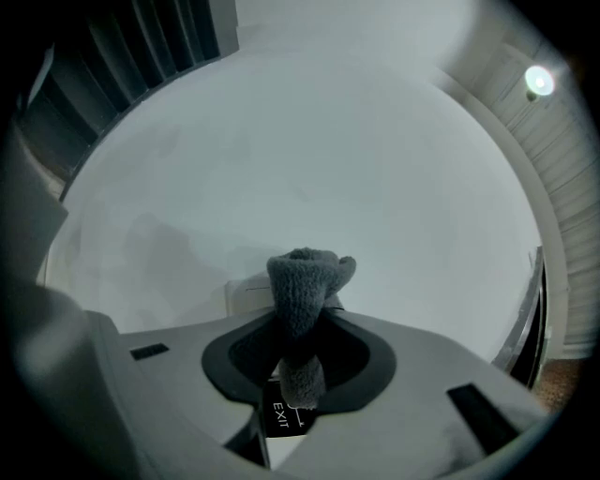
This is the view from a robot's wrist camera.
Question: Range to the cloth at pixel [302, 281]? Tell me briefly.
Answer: The depth is 3 inches.

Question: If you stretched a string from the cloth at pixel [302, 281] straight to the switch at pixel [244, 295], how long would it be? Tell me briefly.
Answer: Estimated: 3 inches.

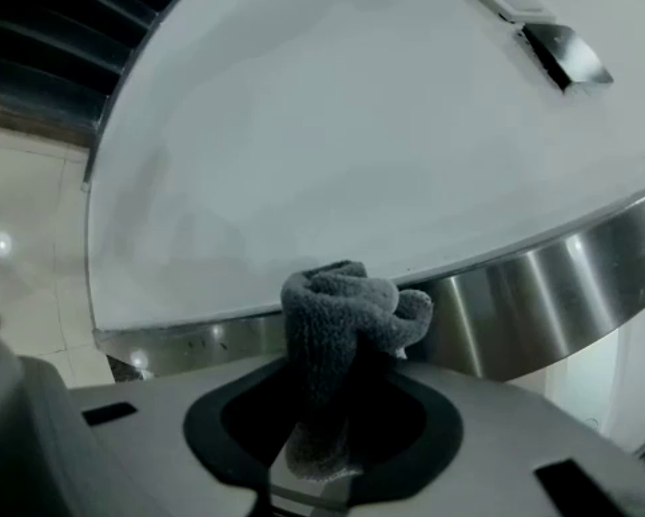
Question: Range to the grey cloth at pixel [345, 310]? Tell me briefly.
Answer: The depth is 3 inches.

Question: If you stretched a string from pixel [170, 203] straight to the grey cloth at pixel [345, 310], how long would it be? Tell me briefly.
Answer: Estimated: 13 inches.

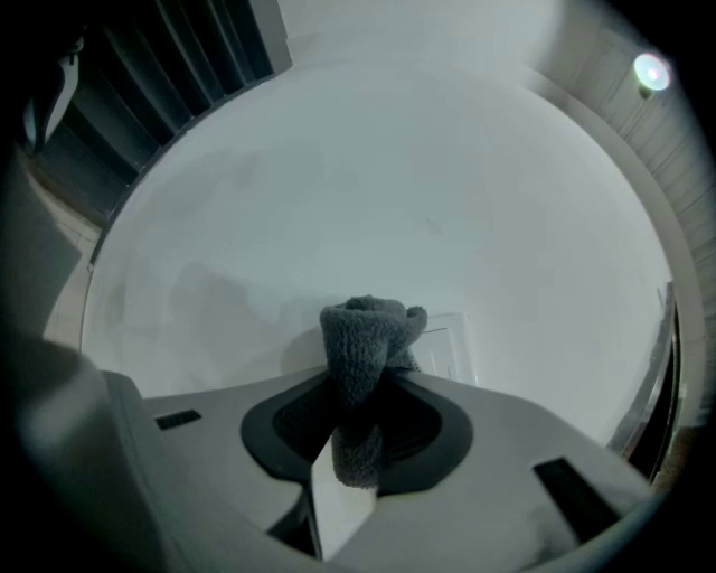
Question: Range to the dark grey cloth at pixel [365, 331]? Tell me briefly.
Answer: The depth is 3 inches.

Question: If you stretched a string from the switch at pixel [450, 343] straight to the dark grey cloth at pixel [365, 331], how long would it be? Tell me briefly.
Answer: Estimated: 3 inches.

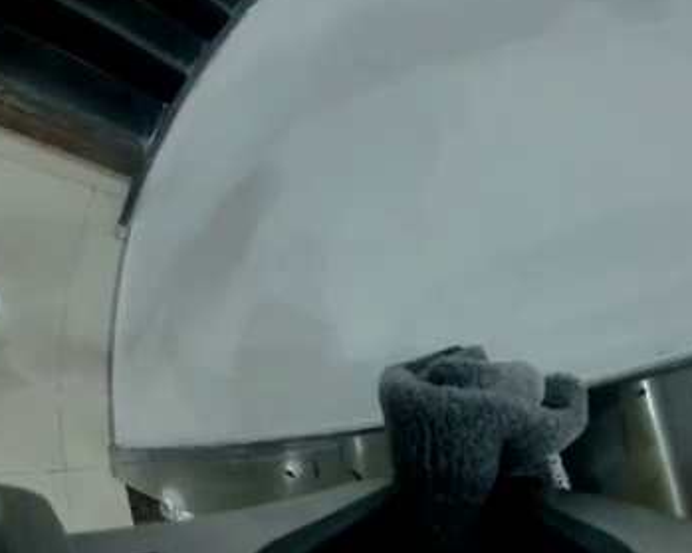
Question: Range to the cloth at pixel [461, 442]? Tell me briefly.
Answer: The depth is 3 inches.

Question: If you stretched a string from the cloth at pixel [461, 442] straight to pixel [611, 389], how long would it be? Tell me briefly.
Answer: Estimated: 3 inches.

